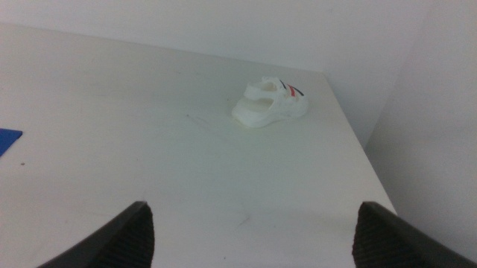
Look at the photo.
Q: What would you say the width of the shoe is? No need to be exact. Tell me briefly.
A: Somewhere near 7 centimeters.
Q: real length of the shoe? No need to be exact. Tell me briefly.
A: It measures roughly 11 centimeters.
